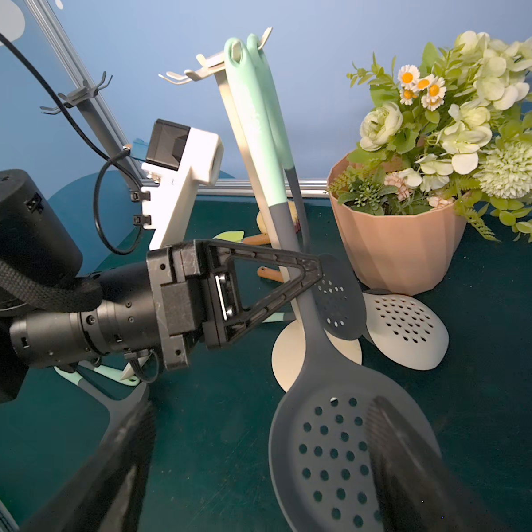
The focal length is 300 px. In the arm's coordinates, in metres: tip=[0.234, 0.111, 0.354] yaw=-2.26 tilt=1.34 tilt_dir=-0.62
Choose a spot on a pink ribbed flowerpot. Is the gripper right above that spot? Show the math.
Pink ribbed flowerpot: pixel (399, 250)
Where the gripper would land: (327, 521)
Offset right in the image ≈ 0.139 m
Offset up in the image ≈ 0.274 m
Image right, in the arm's axes = (cos(yaw), sin(yaw)) = (cos(-2.26), sin(-2.26)) = (-0.636, -0.772)
Image up, in the arm's axes = (-sin(yaw), cos(yaw)) = (0.772, -0.636)
Move = offset right × image right + offset up × image up = 0.139 × (-0.636, -0.772) + 0.274 × (0.772, -0.636) = (0.123, -0.282) m
Goal = tip + move = (0.234, 0.111) + (0.123, -0.282) = (0.357, -0.171) m
Distance to move = √(0.123² + (-0.282)²) = 0.308 m
Lined up (within 0.02 m)? 0.308 ≥ 0.02, so no
